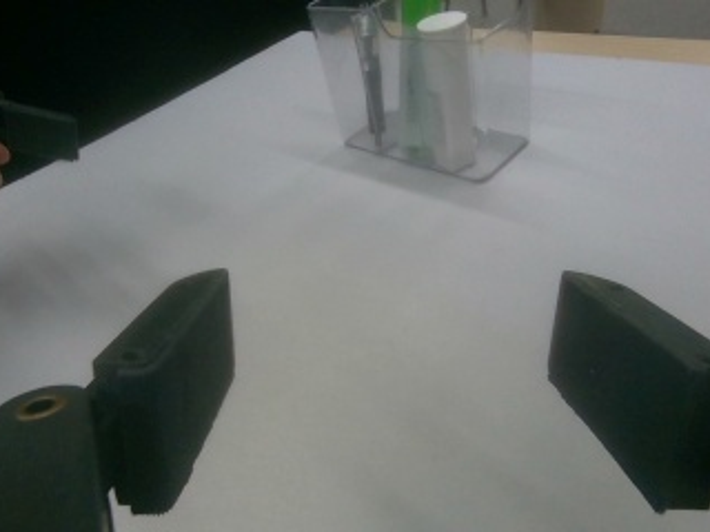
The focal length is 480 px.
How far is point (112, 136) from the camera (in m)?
0.498
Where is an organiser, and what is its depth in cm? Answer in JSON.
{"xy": [424, 58], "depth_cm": 26.5}
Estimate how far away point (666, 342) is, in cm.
7.1
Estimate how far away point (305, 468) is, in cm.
18.9
